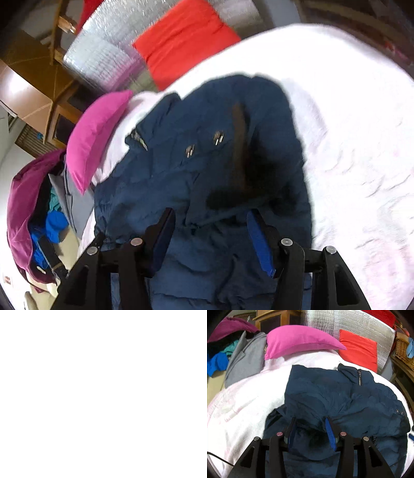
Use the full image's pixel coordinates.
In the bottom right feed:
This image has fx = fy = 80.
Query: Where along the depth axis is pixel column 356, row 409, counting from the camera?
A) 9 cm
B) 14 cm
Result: B) 14 cm
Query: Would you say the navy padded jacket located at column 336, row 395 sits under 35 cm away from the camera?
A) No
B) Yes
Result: B) Yes
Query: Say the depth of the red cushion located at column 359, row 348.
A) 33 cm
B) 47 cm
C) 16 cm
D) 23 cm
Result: B) 47 cm
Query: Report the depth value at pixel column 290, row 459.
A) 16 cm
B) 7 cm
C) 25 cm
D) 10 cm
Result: D) 10 cm
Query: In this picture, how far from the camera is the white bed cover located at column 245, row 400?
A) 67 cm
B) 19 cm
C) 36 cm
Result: B) 19 cm
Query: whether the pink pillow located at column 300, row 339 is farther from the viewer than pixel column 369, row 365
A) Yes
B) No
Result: B) No
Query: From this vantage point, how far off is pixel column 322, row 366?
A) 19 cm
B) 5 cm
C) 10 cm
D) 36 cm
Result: D) 36 cm
